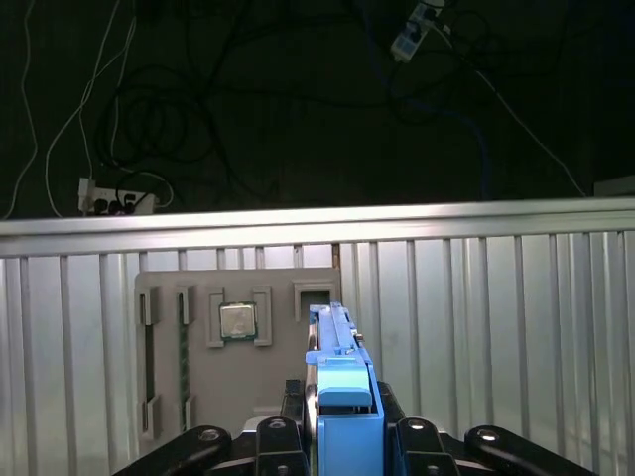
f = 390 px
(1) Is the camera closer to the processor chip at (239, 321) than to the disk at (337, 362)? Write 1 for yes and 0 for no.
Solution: 0
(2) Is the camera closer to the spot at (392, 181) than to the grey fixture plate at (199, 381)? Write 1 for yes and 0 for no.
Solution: 0
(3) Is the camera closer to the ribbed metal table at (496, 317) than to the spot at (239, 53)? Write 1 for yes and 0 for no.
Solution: 1
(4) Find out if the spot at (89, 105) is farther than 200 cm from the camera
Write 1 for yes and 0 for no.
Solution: 0
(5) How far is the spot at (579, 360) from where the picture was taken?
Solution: 0.43 m.
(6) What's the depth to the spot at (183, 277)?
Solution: 0.39 m.
